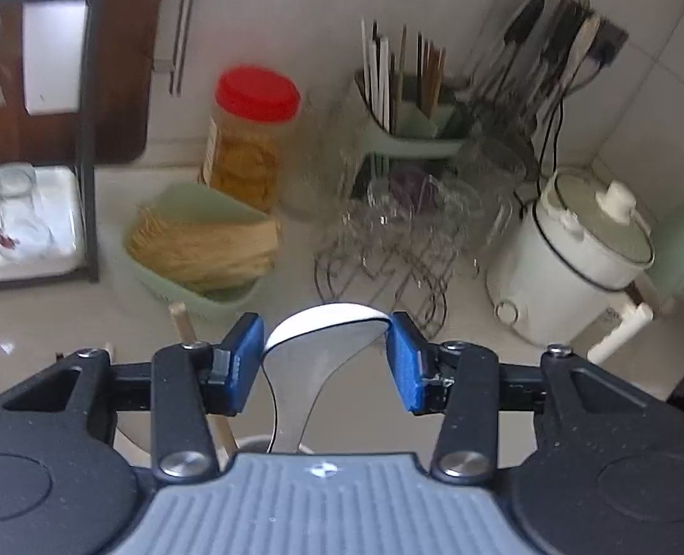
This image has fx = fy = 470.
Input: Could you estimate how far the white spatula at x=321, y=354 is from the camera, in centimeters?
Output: I'd say 15.8 cm.
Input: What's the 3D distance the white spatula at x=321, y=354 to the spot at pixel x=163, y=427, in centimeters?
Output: 8.9 cm or so.
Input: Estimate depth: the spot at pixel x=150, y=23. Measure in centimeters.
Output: 36.6 cm or so.
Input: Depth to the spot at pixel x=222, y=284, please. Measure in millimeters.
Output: About 435 mm.
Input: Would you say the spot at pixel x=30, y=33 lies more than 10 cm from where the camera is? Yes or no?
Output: Yes.
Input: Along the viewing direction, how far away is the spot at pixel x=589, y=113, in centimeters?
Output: It's 92.2 cm away.
